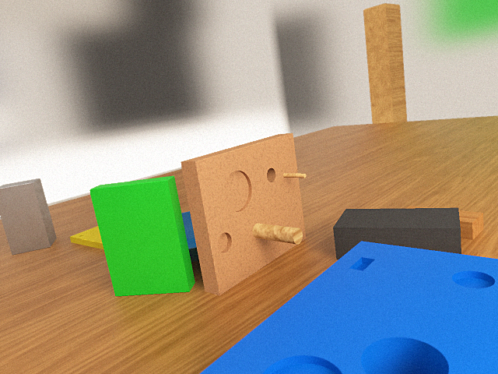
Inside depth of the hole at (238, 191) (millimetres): 4
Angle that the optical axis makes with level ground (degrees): 13
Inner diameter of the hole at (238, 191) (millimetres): 39
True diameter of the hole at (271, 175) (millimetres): 15
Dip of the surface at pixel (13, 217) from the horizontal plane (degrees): 90
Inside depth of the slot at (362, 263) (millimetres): 5
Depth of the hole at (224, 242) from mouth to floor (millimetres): 6
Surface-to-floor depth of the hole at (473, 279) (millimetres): 5
